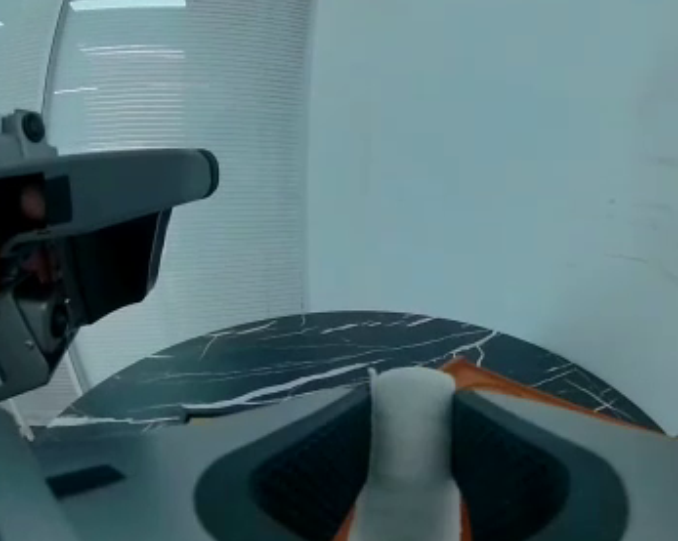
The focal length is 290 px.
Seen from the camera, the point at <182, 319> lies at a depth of 125cm.
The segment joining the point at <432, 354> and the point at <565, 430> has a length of 48cm.
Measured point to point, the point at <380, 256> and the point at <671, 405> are 86cm apart.
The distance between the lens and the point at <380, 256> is 99cm.
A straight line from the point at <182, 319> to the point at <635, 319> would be 146cm long.
